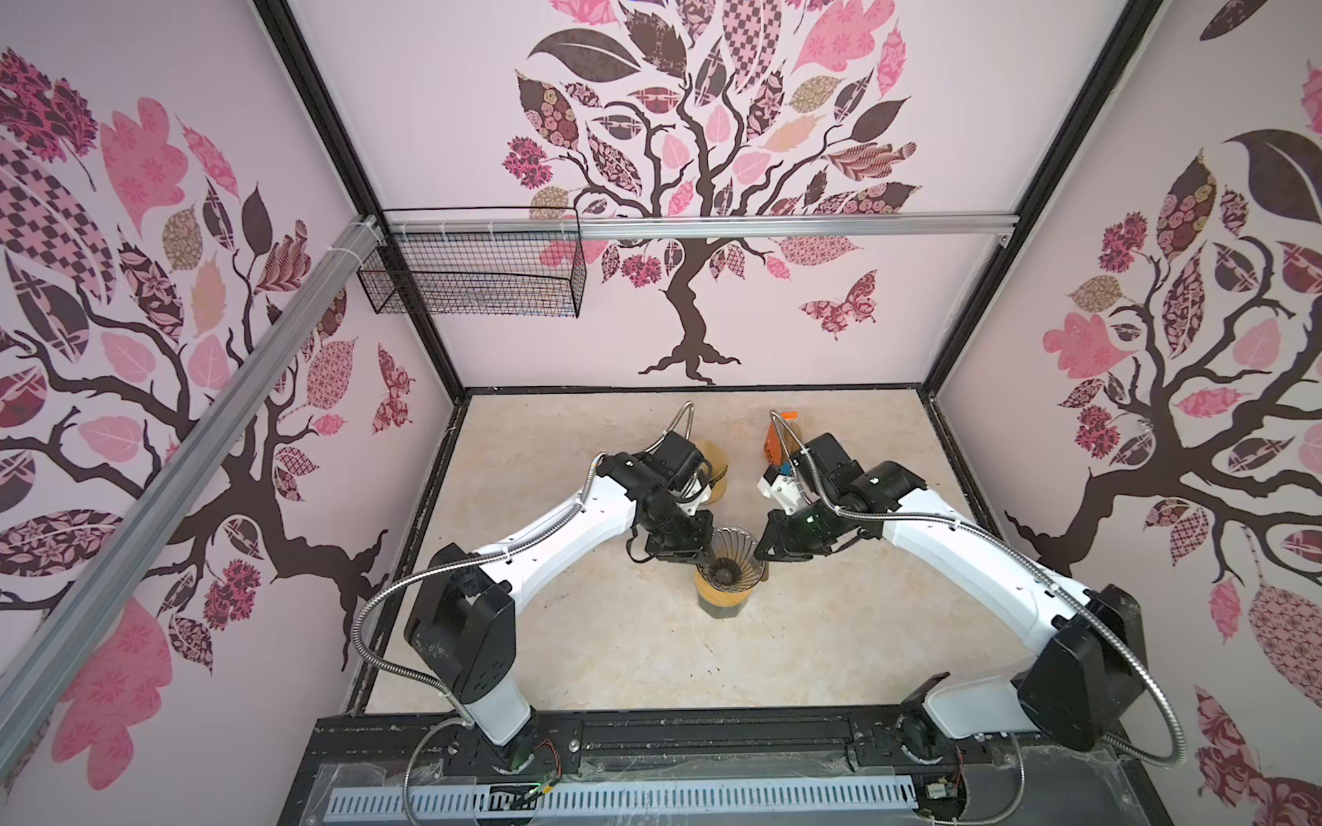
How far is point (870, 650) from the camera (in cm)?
84.5
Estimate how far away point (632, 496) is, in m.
0.568
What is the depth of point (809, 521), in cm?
67.7
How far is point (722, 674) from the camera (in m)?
0.822
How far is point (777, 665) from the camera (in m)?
0.830
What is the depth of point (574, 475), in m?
0.569
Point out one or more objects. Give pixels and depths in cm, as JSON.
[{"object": "grey glass server with knob", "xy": [720, 611], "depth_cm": 85.9}, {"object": "brown paper filter stack holder", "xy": [779, 446], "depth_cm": 101.3}, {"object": "black base rail frame", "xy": [863, 750], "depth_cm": 74.6}]
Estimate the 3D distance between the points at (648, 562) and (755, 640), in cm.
30.4
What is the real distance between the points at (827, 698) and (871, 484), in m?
0.428
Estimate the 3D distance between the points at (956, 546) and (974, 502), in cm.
68.8
